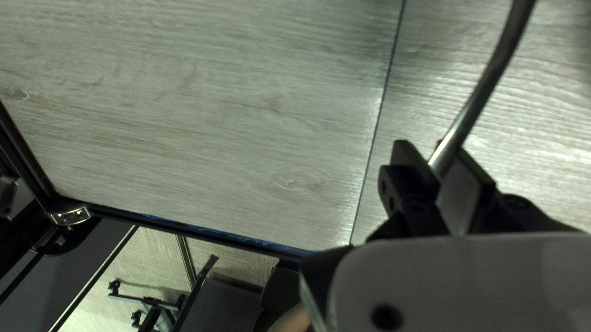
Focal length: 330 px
Q: distance camera the spot at (227, 46)
[cm] Leave out the unit.
A: 19
Q: Let me know the depth of the spot at (457, 271). [cm] Leave out the unit.
A: 8
Q: Does the spot at (396, 117) lie beyond 50cm of the camera?
A: No.
Q: Which is at a greater distance from the camera, the spot at (442, 282) or the spot at (175, 193)?
A: spot at (175, 193)
Q: closest to cam between the spot at (122, 262) and the spot at (587, 140)?
A: spot at (587, 140)
Q: I want to know how far the spot at (587, 140) is from the spot at (457, 271). [cm] Leave out the unit.
A: 16
Q: Between the spot at (396, 117) and the spot at (122, 262), how far is it in cm? Leave out the unit.
A: 276
